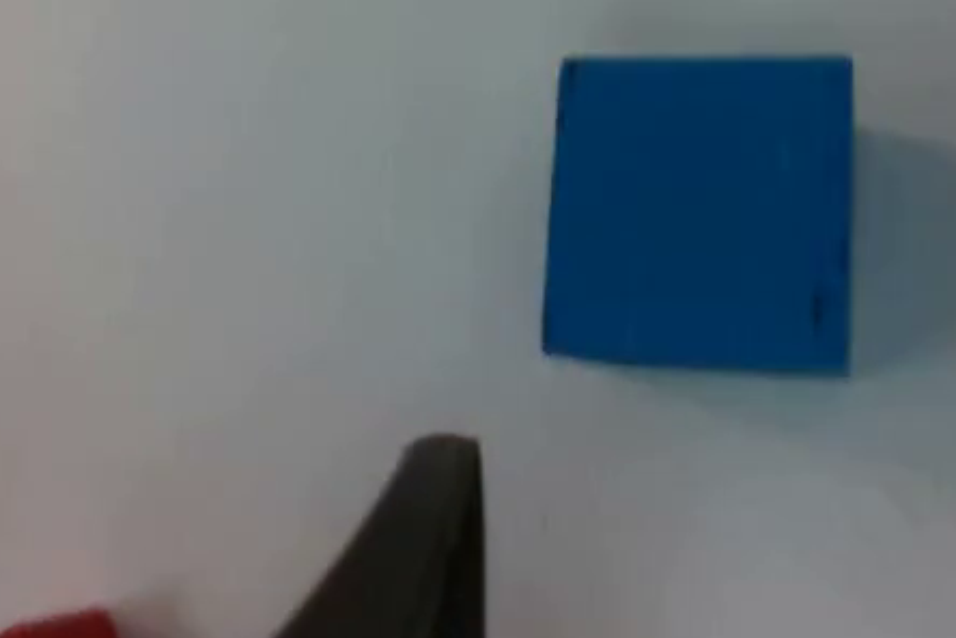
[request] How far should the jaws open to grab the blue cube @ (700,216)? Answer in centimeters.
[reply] 5 centimeters.
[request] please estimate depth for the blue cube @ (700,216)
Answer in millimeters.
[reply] 221 millimeters.
